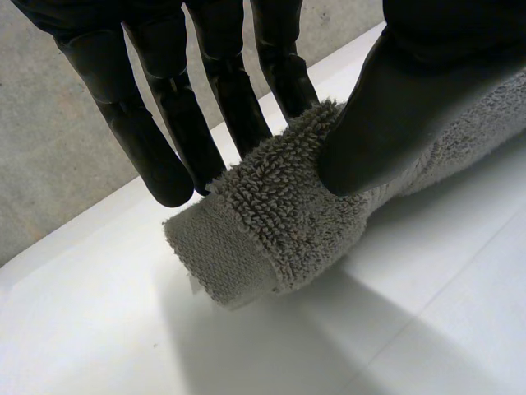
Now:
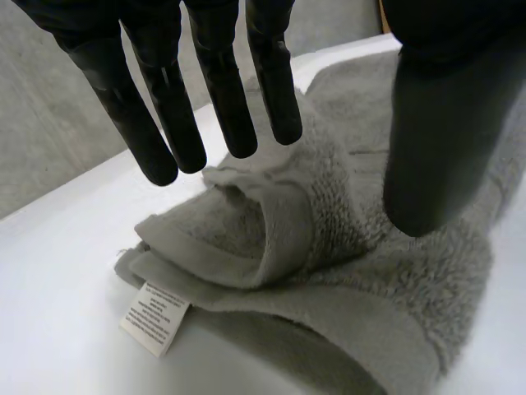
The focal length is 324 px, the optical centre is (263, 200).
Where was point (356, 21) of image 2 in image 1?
out of view
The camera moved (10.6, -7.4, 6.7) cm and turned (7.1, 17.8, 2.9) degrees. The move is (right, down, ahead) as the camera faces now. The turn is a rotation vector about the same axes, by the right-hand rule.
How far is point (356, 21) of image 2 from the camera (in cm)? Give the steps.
Match in image 1: out of view, so can't triangulate
Depth by eye ≈ 115.0 cm
